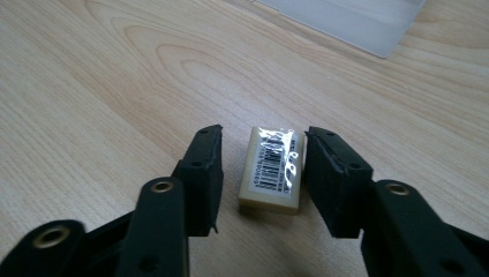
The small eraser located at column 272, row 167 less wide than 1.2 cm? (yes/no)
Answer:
No
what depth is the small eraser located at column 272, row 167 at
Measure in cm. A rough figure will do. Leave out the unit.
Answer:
10
